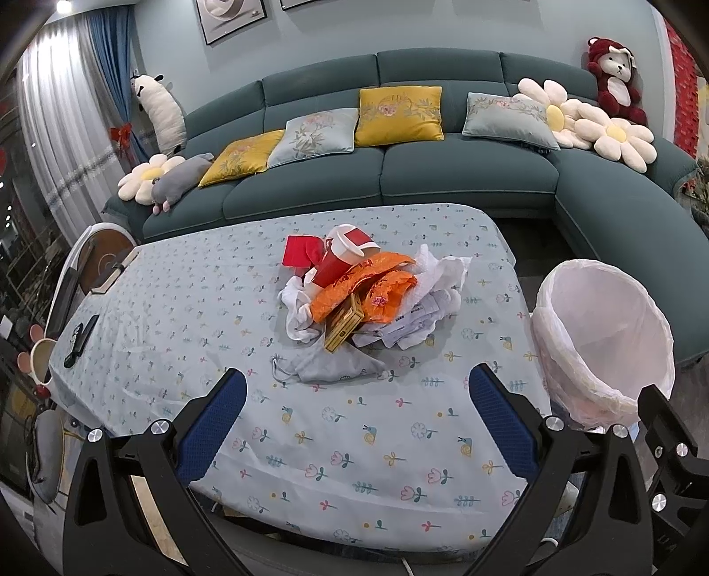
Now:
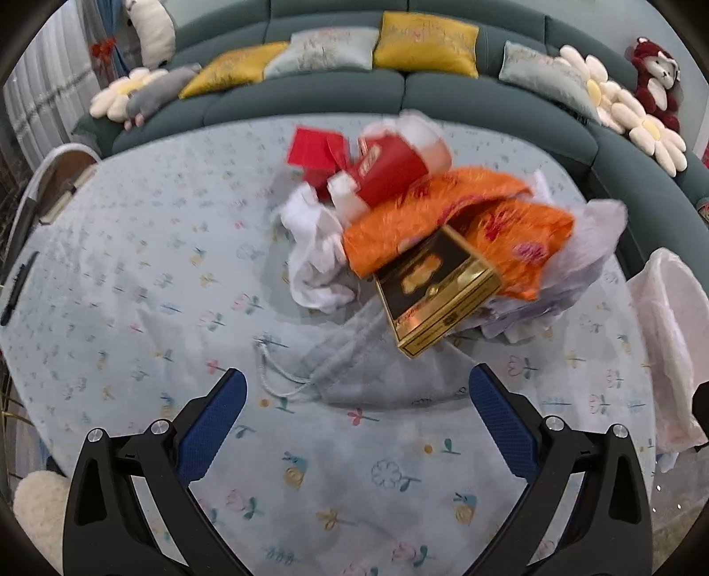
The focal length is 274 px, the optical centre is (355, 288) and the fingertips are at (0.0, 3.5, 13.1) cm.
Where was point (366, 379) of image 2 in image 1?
[319, 368]
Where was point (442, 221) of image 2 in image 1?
[350, 291]
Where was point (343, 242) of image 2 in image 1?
[309, 307]
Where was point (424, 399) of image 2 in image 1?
[345, 376]
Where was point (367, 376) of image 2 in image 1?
[320, 366]
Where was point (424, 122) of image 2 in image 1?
[340, 241]
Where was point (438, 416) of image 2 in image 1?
[356, 386]
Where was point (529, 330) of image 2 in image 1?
[411, 341]
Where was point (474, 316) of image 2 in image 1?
[369, 335]
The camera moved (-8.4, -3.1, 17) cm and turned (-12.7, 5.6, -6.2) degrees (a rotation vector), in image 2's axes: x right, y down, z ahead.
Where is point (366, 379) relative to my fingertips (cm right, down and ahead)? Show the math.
In image 1: (319, 368)
Lens distortion: small
Without the rotation = (319, 368) rotated by (12.7, -5.6, 6.2) degrees = (288, 300)
Parallax in y = 300 - 379 = -79 px
Pixels from centre = 300 - 288 = 12 px
Depth = (focal length · move down - pixels from centre · move ahead) / parallax = (274 · (-3.1) - 12 · 17) / (-79) = (-849.4 - 204) / (-79) = -1053.4 / (-79) = 13.3 cm
Right of the camera ≈ 0.5 cm
Down from the camera ≈ 4.6 cm
Offset = (right, down, depth) - fingertips = (0.5, 4.6, 13.3) - (0.0, 3.5, 13.1) = (0.5, 1.1, 0.2) cm
Would the fingertips close on that exact spot? maybe
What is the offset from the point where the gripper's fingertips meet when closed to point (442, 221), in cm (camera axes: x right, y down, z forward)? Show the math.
In image 1: (350, 291)
Lens distortion: small
Without the rotation = (350, 291) rotated by (12.7, -5.6, 6.2) degrees = (326, 227)
Parallax in x = 326 - 442 = -116 px
Pixels from centre = 326 - 355 = -29 px
Depth = (focal length · move right - pixels from centre · move ahead) / parallax = (274 · (-8.4) - (-29) · 17) / (-116) = (-2301.6 - (-493)) / (-116) = -1808.6 / (-116) = 15.6 cm
Right of the camera ≈ 5.2 cm
Down from the camera ≈ -4.0 cm
Offset = (right, down, depth) - fingertips = (5.2, -4.0, 15.6) - (0.0, 3.5, 13.1) = (5.2, -7.5, 2.5) cm
Would the fingertips close on that exact spot? no
